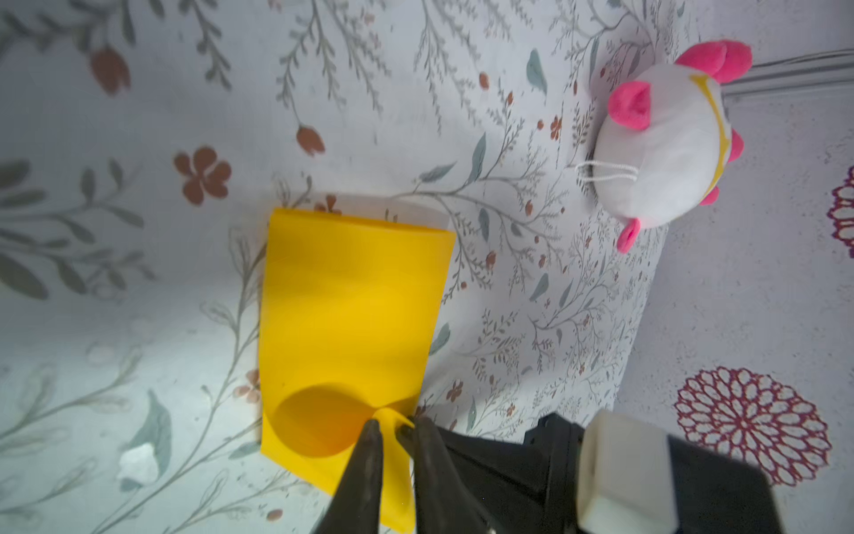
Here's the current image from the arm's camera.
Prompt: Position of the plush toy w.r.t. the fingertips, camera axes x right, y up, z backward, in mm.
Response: (193, 134, -120)

